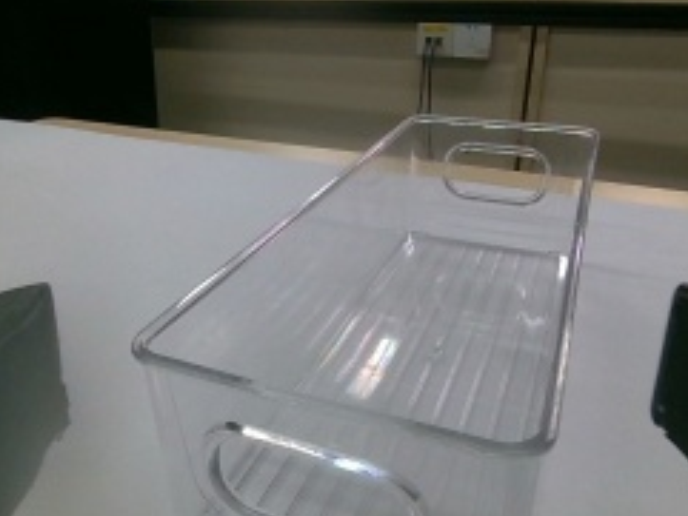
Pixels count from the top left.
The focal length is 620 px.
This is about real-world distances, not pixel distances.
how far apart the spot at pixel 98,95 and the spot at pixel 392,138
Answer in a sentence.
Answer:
The direct distance between the spot at pixel 98,95 and the spot at pixel 392,138 works out to 117.6 cm.
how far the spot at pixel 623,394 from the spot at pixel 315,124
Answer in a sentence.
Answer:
The Euclidean distance from the spot at pixel 623,394 to the spot at pixel 315,124 measures 149.1 cm.
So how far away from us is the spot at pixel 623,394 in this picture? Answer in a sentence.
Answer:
The spot at pixel 623,394 appears at a camera distance of 25.1 cm.
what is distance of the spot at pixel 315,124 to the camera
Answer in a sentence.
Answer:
The distance between the camera and the spot at pixel 315,124 comes out to 167.1 cm.
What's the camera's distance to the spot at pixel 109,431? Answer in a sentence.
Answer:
Relative to the camera, the spot at pixel 109,431 sits at a depth of 22.8 cm.
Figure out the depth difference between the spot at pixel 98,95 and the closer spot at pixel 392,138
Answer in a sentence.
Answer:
The depth of the spot at pixel 98,95 exceeds that of the spot at pixel 392,138 by 99.3 cm.
